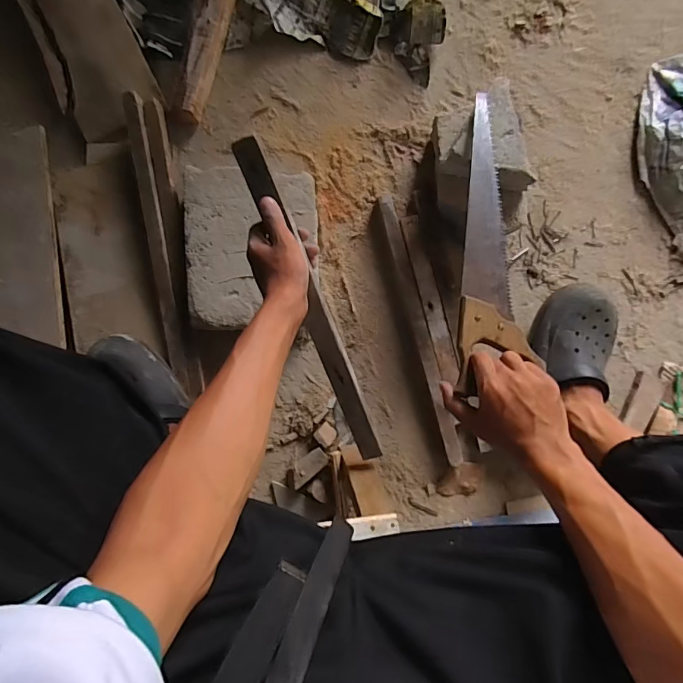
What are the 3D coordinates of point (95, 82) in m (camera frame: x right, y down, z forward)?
(-0.411, -0.433, 0.685)

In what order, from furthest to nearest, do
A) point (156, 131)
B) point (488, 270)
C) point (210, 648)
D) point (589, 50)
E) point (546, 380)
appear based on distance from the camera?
point (589, 50), point (156, 131), point (488, 270), point (546, 380), point (210, 648)

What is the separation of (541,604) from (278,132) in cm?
72.0

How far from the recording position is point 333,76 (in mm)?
721

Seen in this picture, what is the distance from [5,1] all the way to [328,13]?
548mm

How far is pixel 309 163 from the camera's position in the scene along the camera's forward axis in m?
0.718

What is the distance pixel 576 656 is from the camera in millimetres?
329

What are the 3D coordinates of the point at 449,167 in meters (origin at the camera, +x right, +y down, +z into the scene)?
(0.153, -0.247, 0.605)

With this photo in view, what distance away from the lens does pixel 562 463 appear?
0.411 m

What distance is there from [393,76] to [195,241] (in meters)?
0.440

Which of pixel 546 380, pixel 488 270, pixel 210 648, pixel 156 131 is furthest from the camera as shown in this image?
pixel 156 131

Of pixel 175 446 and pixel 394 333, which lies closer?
pixel 175 446

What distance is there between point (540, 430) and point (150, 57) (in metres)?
0.822

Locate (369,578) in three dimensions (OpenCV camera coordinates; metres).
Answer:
(0.023, 0.201, 0.378)

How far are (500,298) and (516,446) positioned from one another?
171mm

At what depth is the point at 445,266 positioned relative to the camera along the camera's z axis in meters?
0.695

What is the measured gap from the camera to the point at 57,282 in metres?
0.666

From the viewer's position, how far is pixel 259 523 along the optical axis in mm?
418

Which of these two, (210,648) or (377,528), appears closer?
(210,648)

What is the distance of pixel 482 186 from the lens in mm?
544

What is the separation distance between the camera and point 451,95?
72.6 cm

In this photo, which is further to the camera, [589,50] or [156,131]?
[589,50]

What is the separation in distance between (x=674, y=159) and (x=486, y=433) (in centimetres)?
58.1
